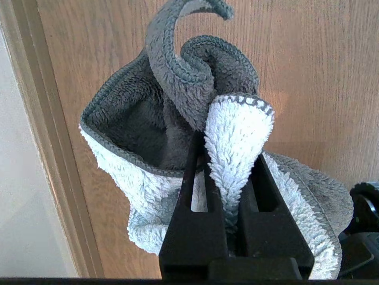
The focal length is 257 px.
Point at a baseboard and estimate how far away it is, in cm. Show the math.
Position in the image: (42, 130)
Edge pixels: (36, 141), (68, 132)
Size in the image = sqrt((68 - 36)^2 + (141 - 132)^2) = 33 px
True size: about 6.5 cm
Depth = focal length * true size / size in the image = 257 * 6.5 / 33 = 50.6 cm
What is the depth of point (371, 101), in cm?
46.9
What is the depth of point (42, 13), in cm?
42.4
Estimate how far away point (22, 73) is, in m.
0.420
